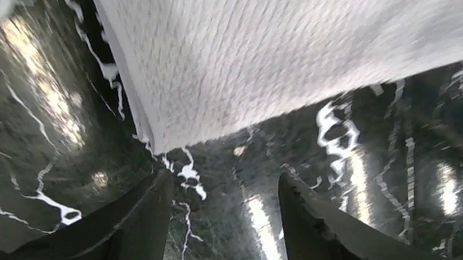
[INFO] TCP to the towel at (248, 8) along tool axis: 6.9 cm
